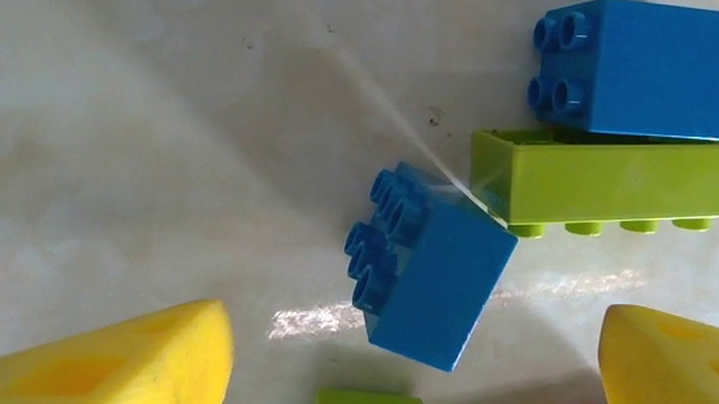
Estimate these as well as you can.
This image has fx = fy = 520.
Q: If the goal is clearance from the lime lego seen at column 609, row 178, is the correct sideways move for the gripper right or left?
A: left
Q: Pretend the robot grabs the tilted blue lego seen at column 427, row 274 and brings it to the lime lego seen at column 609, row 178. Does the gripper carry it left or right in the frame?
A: right
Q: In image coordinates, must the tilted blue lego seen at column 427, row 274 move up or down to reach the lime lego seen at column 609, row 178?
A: up
